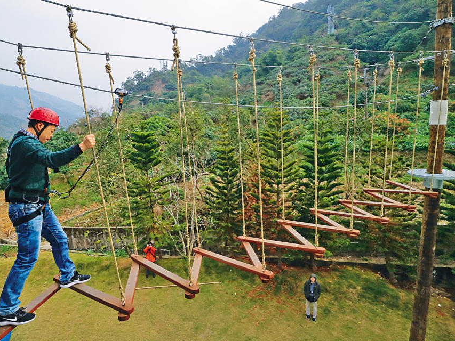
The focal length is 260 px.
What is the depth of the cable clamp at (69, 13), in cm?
181.7
